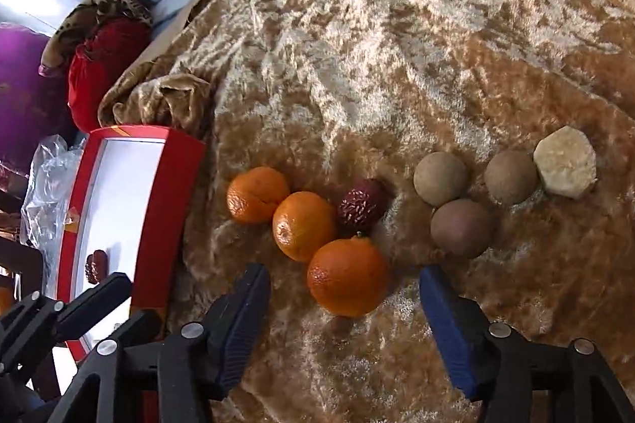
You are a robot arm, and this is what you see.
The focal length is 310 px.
Q: Scanning the photo from left to right, which object comes up first: the red date or the pale cut chunk? Format: JSON
A: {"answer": "the red date"}
Q: Suppose you stand behind the camera facing the same way. Which shoulder, right or left, is the pale cut chunk farther from? Format: JSON
A: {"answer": "left"}
